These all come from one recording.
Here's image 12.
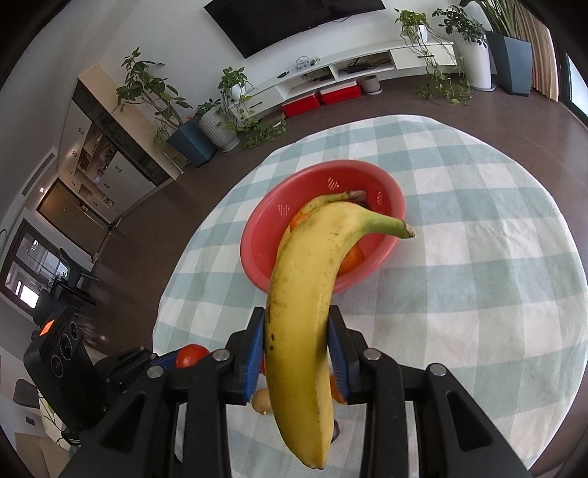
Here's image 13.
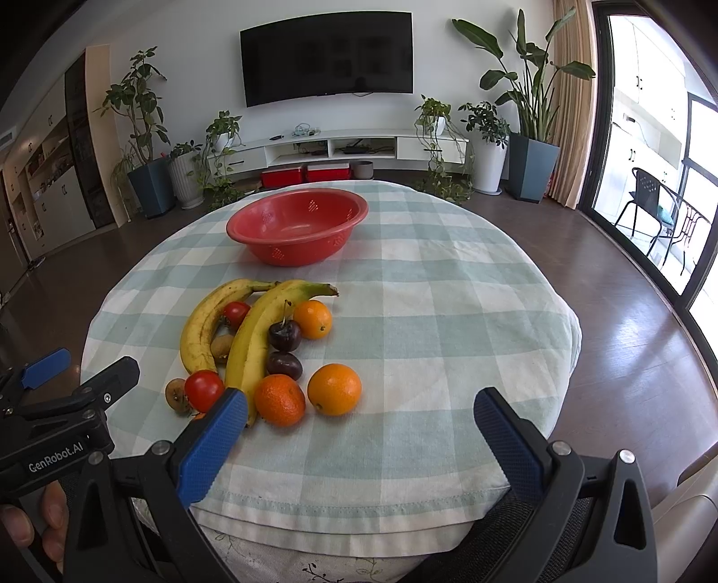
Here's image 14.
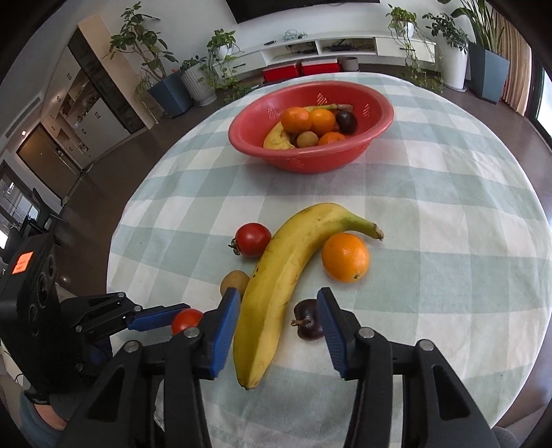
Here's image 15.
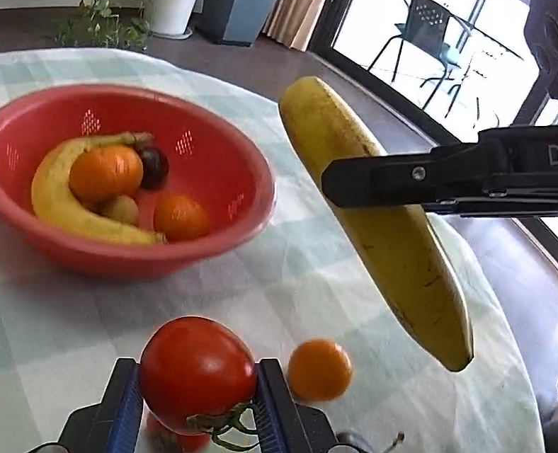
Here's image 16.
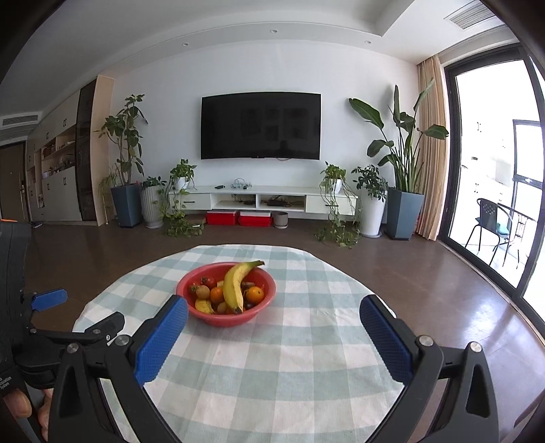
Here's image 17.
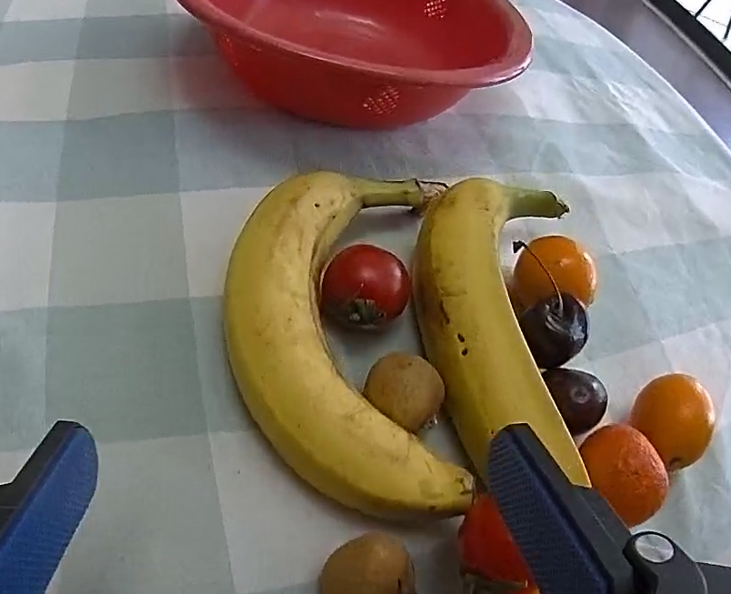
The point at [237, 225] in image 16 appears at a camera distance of 92.1 in.
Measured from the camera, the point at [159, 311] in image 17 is 7.7 in away.
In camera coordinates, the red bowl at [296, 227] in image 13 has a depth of 17.0 in.
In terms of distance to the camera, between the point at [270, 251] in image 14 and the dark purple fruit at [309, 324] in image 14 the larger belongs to the point at [270, 251] in image 14.
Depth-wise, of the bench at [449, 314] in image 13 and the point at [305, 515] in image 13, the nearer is the point at [305, 515] in image 13.
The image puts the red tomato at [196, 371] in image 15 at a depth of 4.1 in.
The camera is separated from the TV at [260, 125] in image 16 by 80.7 in.
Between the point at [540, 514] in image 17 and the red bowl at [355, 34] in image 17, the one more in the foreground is the point at [540, 514] in image 17.
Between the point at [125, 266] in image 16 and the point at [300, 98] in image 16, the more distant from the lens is the point at [300, 98] in image 16.
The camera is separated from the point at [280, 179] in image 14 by 9.3 in.
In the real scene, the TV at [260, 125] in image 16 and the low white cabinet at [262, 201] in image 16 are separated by 33.6 in, point to point.
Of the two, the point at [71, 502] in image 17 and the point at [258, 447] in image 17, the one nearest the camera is the point at [71, 502] in image 17.
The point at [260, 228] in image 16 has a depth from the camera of 89.5 in.
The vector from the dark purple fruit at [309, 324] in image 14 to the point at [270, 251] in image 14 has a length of 2.4 in.
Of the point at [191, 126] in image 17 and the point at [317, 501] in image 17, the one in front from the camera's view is the point at [317, 501] in image 17.
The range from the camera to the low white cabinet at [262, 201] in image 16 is 90.0 in.
